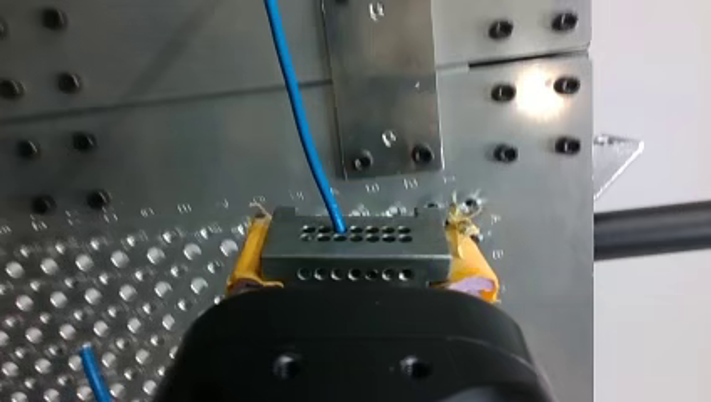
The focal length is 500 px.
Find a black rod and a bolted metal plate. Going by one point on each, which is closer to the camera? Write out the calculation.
Black rod: at (663, 230), depth ≈ 29.3 cm
Bolted metal plate: at (378, 30), depth ≈ 24.0 cm
Comparison: 24.0 < 29.3
Closer to the camera: bolted metal plate
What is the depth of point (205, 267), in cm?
27.5
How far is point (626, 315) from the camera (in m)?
0.306
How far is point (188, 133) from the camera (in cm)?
25.7
